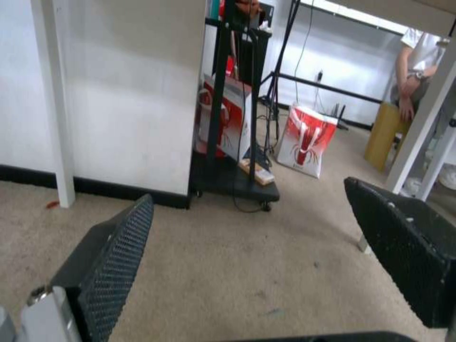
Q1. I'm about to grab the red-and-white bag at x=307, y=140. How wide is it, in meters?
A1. 0.270m

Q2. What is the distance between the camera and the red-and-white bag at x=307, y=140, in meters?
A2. Close to 1.398m.

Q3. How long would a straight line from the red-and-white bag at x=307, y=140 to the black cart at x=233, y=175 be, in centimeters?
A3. Somewhere around 58.3cm.

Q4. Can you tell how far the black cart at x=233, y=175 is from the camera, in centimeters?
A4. The camera is 107.3cm from the black cart at x=233, y=175.

